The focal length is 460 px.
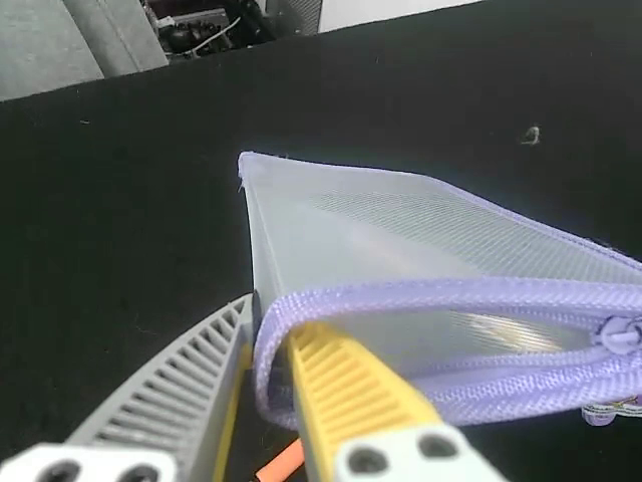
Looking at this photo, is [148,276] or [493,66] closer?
[148,276]

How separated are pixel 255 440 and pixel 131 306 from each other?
0.323 ft

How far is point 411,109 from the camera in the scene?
355mm

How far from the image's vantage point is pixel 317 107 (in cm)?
34.7

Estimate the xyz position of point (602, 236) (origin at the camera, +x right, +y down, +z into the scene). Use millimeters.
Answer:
(191, 1, 299)

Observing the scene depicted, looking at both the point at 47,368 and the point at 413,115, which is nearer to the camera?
the point at 47,368

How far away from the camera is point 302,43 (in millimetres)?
385

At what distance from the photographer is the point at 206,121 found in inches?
12.99

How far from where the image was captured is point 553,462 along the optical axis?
0.718ft

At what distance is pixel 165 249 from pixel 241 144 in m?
0.10

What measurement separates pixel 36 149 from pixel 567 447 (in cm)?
35.9

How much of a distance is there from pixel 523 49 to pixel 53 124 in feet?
1.28

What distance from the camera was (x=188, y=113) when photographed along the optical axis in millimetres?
332

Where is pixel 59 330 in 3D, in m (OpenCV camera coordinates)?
(-0.132, 0.051, 0.242)

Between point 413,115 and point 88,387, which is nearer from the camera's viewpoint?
point 88,387

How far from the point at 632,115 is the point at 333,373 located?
0.39 metres

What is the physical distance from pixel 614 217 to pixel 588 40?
0.21 meters

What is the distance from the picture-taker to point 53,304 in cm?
25.0

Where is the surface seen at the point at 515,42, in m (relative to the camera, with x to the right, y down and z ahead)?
(0.185, -0.173, 0.413)

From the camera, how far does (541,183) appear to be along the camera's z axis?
32.3 centimetres

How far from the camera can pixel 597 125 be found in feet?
1.19
